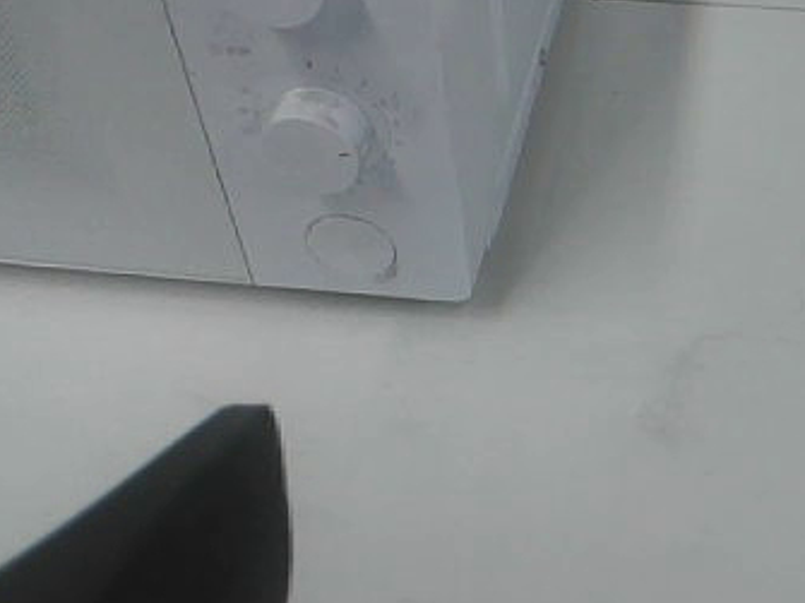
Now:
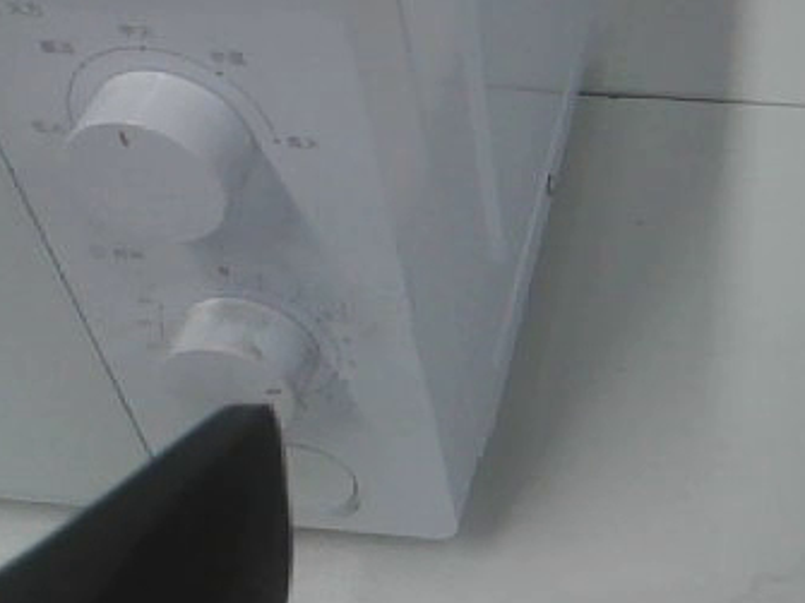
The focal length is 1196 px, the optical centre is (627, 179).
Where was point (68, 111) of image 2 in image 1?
out of view
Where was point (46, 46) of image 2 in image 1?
out of view
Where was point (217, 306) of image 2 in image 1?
[302, 92]
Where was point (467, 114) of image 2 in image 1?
out of view
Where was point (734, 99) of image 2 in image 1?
[696, 1]
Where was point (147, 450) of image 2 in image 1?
[232, 226]
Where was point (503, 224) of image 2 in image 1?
[507, 67]
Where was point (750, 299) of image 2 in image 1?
[704, 149]
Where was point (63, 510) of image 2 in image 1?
[158, 288]
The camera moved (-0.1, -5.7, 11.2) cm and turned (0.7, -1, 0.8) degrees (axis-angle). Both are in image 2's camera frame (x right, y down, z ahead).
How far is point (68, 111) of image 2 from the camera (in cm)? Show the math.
Match in image 1: out of view, so can't triangulate
Estimated depth ≈ 27.5 cm
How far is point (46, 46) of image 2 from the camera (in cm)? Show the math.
Match in image 1: out of view, so can't triangulate
Estimated depth ≈ 26.2 cm
